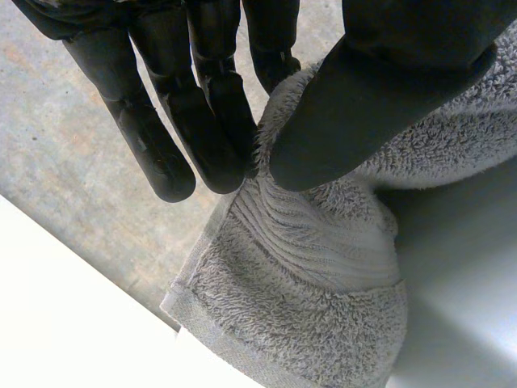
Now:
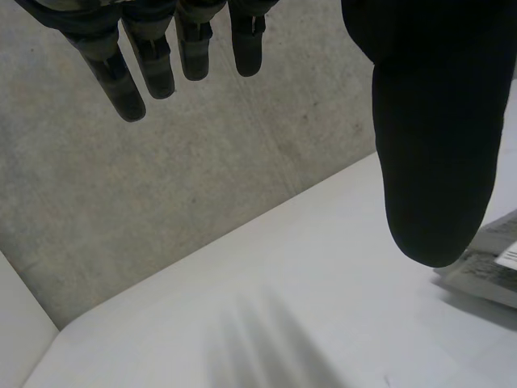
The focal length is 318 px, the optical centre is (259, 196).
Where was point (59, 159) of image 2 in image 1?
[123, 183]
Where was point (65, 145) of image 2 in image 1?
[124, 168]
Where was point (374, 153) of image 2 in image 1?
hidden
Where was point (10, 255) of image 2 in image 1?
[115, 280]
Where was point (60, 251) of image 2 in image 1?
[154, 264]
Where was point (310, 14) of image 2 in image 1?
out of view
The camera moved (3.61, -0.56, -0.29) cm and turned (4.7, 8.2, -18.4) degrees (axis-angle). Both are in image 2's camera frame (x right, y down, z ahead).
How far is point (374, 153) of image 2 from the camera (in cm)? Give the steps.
Match in image 1: hidden, so can't triangulate
Depth ≈ 77.4 cm
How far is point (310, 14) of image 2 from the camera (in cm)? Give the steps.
Match in image 1: out of view, so can't triangulate
Depth ≈ 69.9 cm
